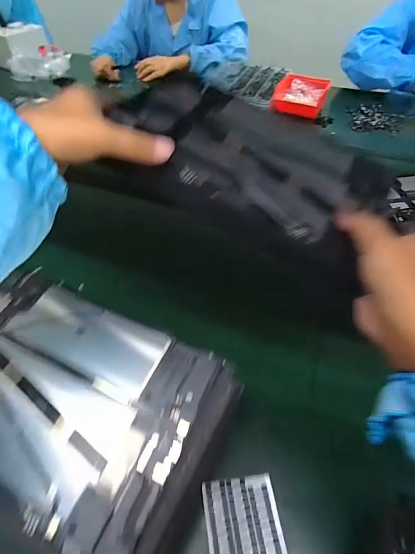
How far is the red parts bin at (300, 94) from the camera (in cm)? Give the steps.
Opposite edges: (274, 89), (325, 100)
Real span ≈ 13.8 cm
Apparent span = √((325 − 274)² + (100 − 89)²) = 52 px
Focal length ≈ 330 px
Distance = focal length × real span / apparent span = 330 × 13.8 / 52 = 87.6 cm
